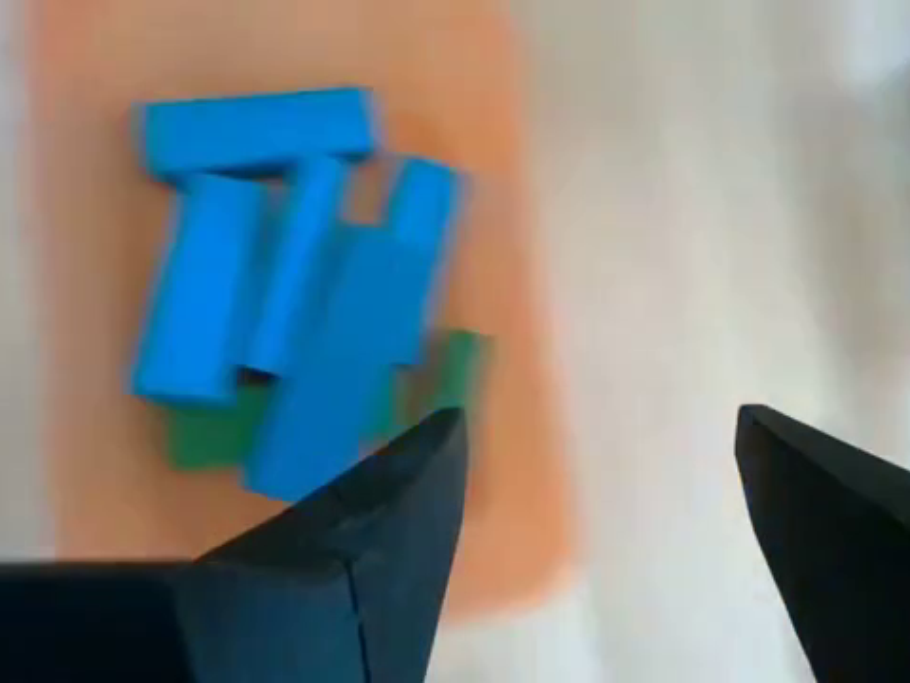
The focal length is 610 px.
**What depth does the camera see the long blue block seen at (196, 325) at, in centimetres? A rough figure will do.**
It's 19 centimetres away.

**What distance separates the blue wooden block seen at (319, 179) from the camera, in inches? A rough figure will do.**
8 inches, roughly.

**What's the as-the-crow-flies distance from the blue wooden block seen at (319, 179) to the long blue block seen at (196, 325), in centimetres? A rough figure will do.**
Approximately 6 centimetres.

